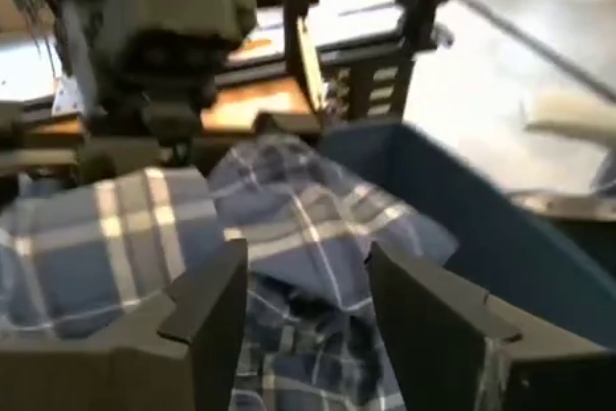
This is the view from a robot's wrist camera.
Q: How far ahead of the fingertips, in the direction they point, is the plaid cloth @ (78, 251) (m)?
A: 0.021 meters
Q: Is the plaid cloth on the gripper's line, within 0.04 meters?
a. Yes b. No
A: b.
